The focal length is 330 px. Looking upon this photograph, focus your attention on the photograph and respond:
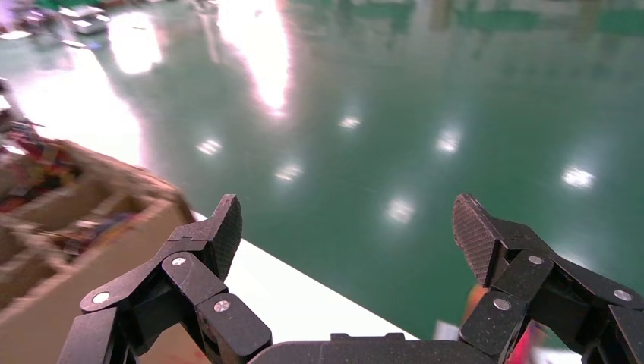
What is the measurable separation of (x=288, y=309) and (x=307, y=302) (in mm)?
33

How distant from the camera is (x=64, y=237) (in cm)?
32.5

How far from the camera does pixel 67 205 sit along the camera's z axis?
386 millimetres

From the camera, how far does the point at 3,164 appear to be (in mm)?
404

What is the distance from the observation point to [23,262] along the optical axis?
11.99 inches

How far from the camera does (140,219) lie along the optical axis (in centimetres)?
30.5

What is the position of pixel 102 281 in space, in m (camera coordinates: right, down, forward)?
(-0.191, 0.083, 0.283)

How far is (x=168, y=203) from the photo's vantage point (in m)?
0.325

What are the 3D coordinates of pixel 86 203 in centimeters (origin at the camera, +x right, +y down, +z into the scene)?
(-29.0, 2.2, 40.0)

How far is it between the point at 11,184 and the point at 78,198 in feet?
0.309

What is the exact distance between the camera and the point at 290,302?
20.71 inches

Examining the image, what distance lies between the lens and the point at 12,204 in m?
0.376

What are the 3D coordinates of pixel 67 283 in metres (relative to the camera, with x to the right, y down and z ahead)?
(-0.204, 0.078, 0.261)

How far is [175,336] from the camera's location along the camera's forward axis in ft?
1.207

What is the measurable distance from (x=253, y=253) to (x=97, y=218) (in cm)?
29.8

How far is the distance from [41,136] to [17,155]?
3.7 cm

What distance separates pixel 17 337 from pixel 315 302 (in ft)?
1.186
